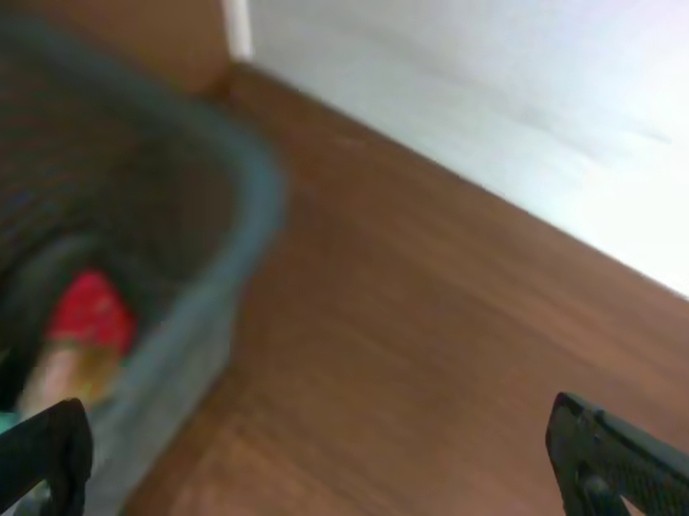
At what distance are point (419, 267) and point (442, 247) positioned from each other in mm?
43

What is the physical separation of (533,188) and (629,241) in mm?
129

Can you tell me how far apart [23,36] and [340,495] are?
0.448 metres

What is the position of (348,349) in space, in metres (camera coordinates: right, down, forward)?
(0.003, 0.099, 0.506)

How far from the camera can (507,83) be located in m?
0.511

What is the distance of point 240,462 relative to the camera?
0.439m

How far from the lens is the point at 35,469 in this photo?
0.074m

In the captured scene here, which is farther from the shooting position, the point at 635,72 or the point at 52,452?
the point at 635,72

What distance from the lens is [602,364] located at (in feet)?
1.748

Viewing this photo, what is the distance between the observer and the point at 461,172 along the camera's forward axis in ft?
2.111

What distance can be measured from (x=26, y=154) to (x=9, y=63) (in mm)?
94

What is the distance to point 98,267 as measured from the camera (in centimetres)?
48.7

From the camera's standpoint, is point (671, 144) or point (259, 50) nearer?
point (671, 144)

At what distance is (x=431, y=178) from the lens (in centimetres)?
63.0

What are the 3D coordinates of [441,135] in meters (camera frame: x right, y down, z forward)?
(0.126, -0.161, 0.616)

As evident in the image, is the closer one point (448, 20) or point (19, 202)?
point (19, 202)

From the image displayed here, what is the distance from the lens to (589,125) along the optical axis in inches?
19.55
